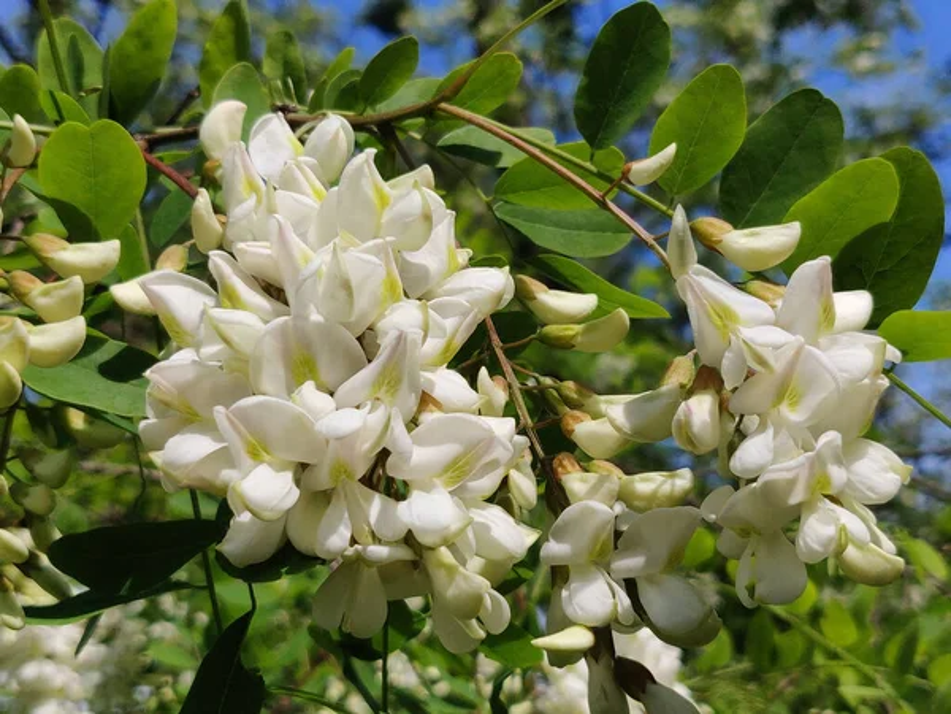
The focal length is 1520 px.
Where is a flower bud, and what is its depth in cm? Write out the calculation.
Location: (748, 241)
Opposite edges: (695, 234), (794, 248)
Apparent span = sqrt((794 - 695)**2 + (248 - 234)**2) = 100 px
Actual span ~ 1.8 cm
Distance = focal length * actual span / apparent span = 1520 * 1.8 / 100 = 27.4 cm
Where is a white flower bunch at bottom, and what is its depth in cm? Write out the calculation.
Location: (338, 383)
Opposite edges: (233, 102), (452, 649)
Apparent span = sqrt((452 - 233)**2 + (649 - 102)**2) = 589 px
Actual span ~ 9.7 cm
Distance = focal length * actual span / apparent span = 1520 * 9.7 / 589 = 25.0 cm
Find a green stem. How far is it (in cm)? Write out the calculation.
Location: (585, 167)
Opposite edges: (487, 119), (672, 213)
Apparent span = sqrt((672 - 487)**2 + (213 - 119)**2) = 208 px
Actual span ~ 4.3 cm
Distance = focal length * actual span / apparent span = 1520 * 4.3 / 208 = 31.4 cm
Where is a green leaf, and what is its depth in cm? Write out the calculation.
Location: (897, 240)
Opposite edges: (872, 324), (928, 161)
Apparent span = sqrt((928 - 872)**2 + (324 - 161)**2) = 172 px
Actual span ~ 3.3 cm
Distance = focal length * actual span / apparent span = 1520 * 3.3 / 172 = 29.2 cm
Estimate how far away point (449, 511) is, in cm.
24.2
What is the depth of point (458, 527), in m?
0.241
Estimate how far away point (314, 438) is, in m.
0.241
